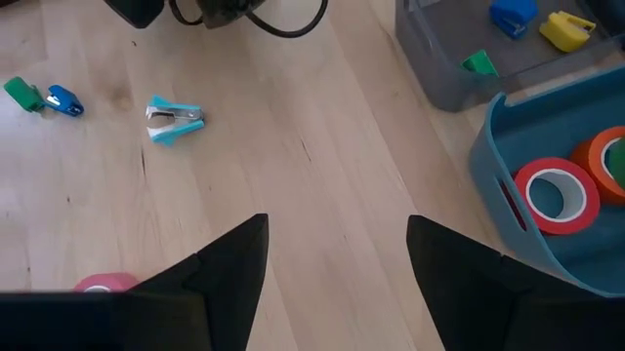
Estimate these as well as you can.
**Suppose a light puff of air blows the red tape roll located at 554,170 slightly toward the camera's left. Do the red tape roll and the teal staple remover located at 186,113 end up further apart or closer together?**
closer together

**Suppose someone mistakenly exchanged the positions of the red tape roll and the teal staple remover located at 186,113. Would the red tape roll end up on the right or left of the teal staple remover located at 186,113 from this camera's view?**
left

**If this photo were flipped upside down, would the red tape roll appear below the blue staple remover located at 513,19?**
no

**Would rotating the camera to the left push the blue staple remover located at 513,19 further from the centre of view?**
yes

